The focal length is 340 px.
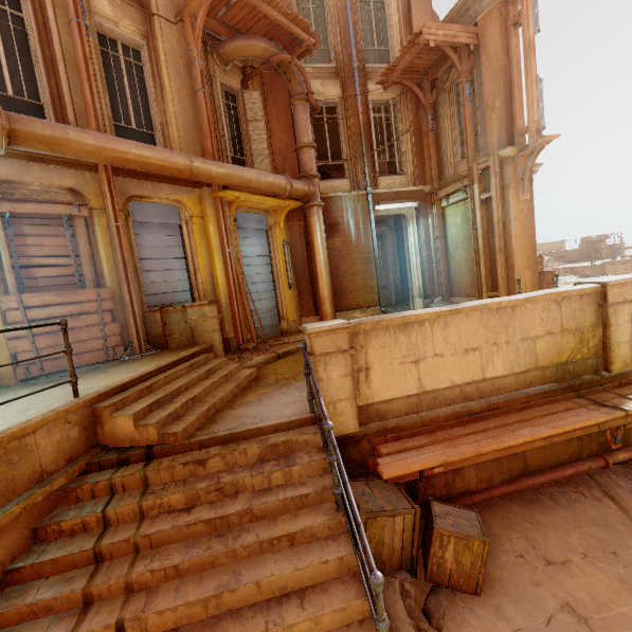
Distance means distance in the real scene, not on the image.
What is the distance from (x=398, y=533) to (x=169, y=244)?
7.80 meters

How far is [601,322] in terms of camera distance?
211 inches

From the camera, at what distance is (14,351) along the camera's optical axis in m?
5.94

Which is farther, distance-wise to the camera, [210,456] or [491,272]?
[491,272]

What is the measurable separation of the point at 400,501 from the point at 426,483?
1.09 meters

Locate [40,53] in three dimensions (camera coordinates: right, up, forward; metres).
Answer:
(-5.34, 5.09, 6.71)

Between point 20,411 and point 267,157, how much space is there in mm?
9285

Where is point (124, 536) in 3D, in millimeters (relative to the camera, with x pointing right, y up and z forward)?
(-1927, -2219, 3427)

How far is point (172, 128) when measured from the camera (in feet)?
28.1

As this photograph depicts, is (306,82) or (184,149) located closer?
(184,149)

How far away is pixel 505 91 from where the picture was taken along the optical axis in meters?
9.29

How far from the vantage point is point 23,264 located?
6260mm

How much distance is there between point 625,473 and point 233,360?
774cm

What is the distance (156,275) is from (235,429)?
5280 millimetres

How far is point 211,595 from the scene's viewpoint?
118 inches

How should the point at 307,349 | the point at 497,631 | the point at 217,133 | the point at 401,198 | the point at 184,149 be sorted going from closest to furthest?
the point at 497,631 → the point at 307,349 → the point at 184,149 → the point at 217,133 → the point at 401,198

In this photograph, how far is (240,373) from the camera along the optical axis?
22.5 feet

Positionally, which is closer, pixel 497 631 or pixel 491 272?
pixel 497 631

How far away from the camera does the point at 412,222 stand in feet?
41.7

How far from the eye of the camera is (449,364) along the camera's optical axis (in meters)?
4.88

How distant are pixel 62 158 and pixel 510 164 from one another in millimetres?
10639

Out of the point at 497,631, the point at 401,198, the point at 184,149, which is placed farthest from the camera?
the point at 401,198

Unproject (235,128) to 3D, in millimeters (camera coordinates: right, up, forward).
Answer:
(-2505, 5845, 10674)
